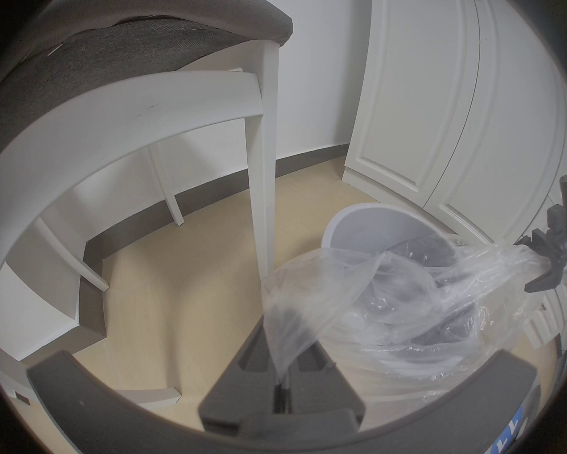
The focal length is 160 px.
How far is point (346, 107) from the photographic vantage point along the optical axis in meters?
0.78

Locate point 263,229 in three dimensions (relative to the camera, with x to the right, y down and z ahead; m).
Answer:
(-0.030, 0.003, 0.239)

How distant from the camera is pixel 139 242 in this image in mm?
423

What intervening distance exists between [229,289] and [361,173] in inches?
27.45

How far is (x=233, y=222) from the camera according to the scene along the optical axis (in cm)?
52.1

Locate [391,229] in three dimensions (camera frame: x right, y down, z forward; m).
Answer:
(0.181, 0.004, 0.239)

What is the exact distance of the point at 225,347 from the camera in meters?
0.26

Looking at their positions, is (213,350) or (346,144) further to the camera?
(346,144)

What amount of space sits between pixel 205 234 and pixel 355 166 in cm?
68.0

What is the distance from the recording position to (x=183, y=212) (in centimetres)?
51.2

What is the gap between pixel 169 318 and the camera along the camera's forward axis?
11.31 inches

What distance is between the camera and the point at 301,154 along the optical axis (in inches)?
30.36

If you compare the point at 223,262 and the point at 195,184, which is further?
the point at 195,184

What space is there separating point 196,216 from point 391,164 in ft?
2.54

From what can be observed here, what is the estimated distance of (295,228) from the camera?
1.703ft

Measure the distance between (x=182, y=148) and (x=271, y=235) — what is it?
1.340 ft

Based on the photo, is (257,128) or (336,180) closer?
(257,128)

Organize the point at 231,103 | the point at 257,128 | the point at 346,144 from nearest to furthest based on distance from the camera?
the point at 231,103 < the point at 257,128 < the point at 346,144

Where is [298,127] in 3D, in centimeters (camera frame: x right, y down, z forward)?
(7.0, -45.6, 65.6)

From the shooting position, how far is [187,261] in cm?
40.0

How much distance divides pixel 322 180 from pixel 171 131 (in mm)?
758

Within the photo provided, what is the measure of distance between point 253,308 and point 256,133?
336 millimetres

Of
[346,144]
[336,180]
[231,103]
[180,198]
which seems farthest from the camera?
[346,144]
